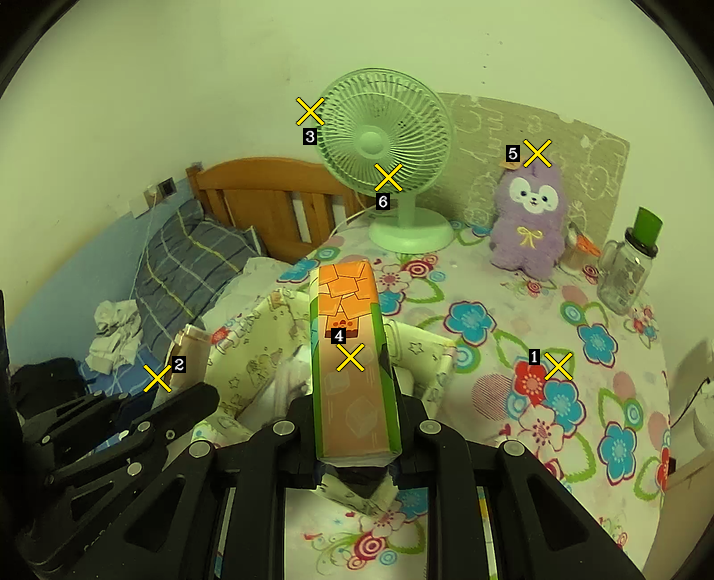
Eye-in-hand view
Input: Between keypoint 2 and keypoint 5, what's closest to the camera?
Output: keypoint 5
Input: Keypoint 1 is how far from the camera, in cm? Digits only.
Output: 28.2
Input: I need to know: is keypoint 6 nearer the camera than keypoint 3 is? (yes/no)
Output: Yes
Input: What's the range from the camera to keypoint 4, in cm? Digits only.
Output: 8.3
